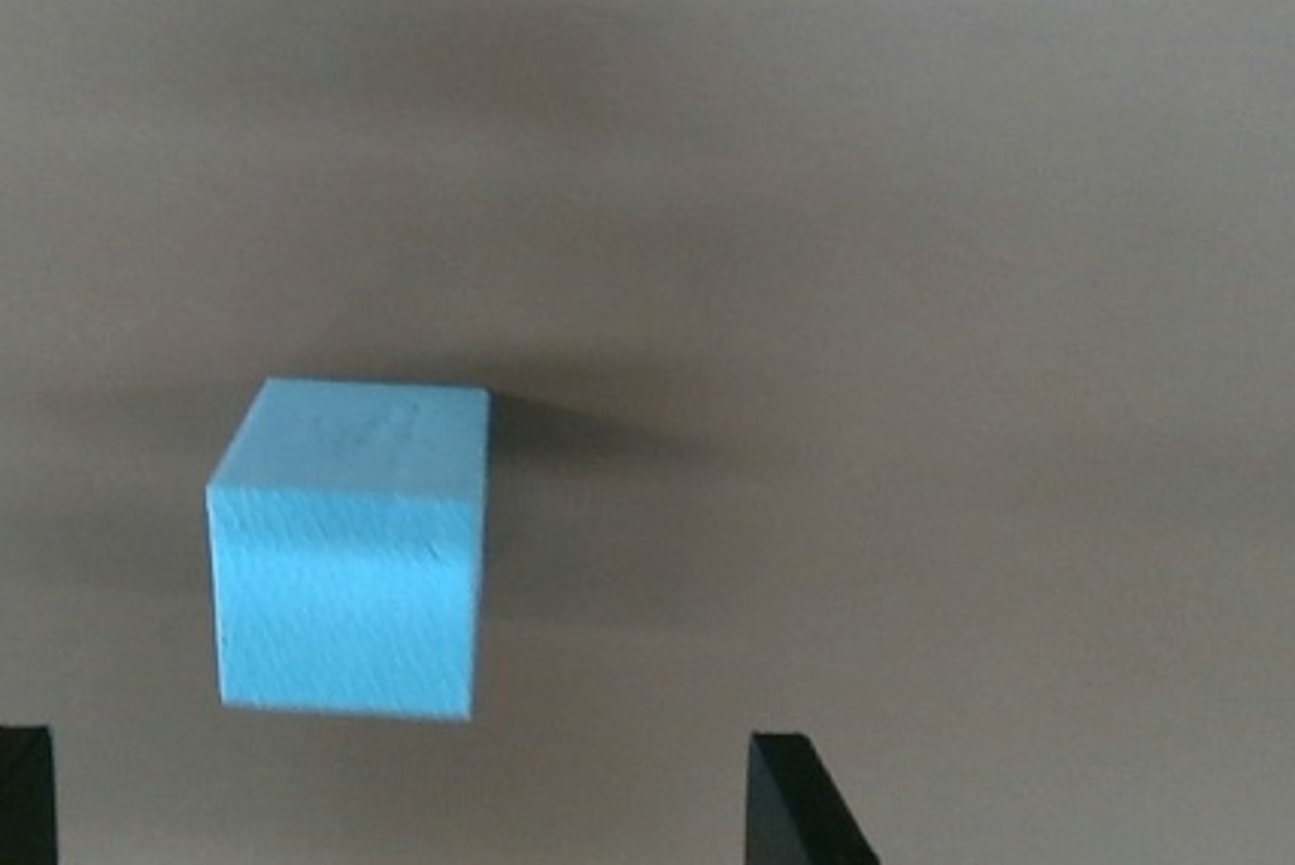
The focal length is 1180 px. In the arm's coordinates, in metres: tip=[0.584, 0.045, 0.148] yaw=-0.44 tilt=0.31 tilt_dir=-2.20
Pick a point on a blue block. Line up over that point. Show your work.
Blue block: at (353, 547)
Going straight down, the gripper lands at: (473, 321)
Gap right in the image ≈ -0.021 m
Gap up in the image ≈ -0.020 m
Image right, in the arm's axes = (cos(yaw), sin(yaw)) = (cos(-0.44), sin(-0.44)) = (0.905, -0.426)
Image up, in the arm's axes = (-sin(yaw), cos(yaw)) = (0.426, 0.905)
Move = gap right × image right + gap up × image up = -0.021 × (0.905, -0.426) + (-0.020) × (0.426, 0.905) = (-0.028, -0.009) m
Target = tip + move = (0.584, 0.045) + (-0.028, -0.009) = (0.556, 0.036) m
Distance to move = √((-0.028)² + (-0.009)²) = 0.029 m
Lined up to begin with (within 0.02 m)? 0.029 ≥ 0.02, so no
